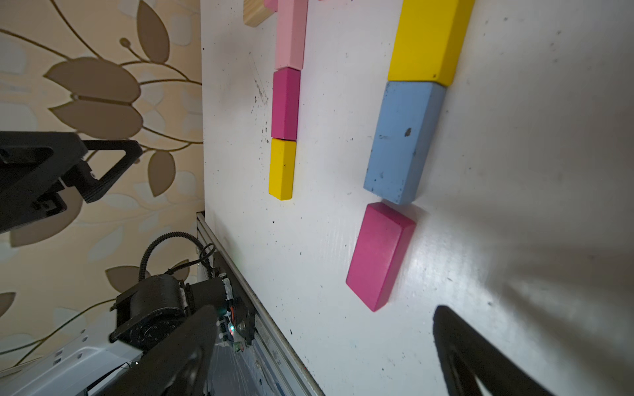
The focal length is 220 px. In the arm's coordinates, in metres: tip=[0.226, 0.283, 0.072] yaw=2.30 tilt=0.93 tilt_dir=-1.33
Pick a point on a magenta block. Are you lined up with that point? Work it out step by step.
Magenta block: pixel (378, 255)
Spot straight below the gripper: (405, 275)
Error right in the picture ≈ -0.011 m
Error up in the picture ≈ 0.012 m
Picture right, in the arm's axes = (cos(yaw), sin(yaw)) = (cos(2.30), sin(2.30)) = (-0.666, 0.746)
Picture up, in the arm's axes = (-sin(yaw), cos(yaw)) = (-0.746, -0.666)
Move = error right × picture right + error up × picture up = -0.011 × (-0.666, 0.746) + 0.012 × (-0.746, -0.666) = (-0.002, -0.016) m
Goal = tip + move = (0.226, 0.283) + (-0.002, -0.016) = (0.224, 0.267) m
Length of the move = √((-0.002)² + (-0.016)²) = 0.016 m
Lined up (within 0.02 m)? 0.016 < 0.02, so yes
